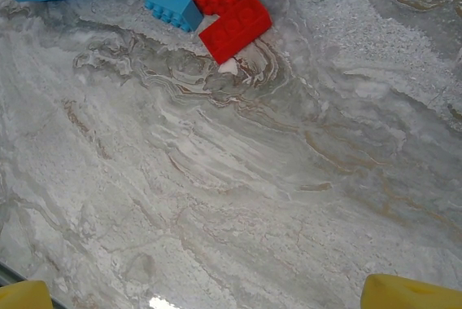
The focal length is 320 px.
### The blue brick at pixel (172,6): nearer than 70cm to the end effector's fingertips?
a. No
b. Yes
b

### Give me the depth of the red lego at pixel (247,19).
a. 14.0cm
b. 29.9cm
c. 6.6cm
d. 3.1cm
b

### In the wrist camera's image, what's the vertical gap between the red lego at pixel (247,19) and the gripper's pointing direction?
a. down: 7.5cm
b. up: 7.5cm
b

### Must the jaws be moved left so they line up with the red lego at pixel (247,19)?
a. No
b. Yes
a

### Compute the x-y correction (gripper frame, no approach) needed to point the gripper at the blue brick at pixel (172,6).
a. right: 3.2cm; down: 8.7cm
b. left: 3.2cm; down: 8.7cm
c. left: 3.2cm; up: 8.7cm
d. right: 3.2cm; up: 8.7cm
c

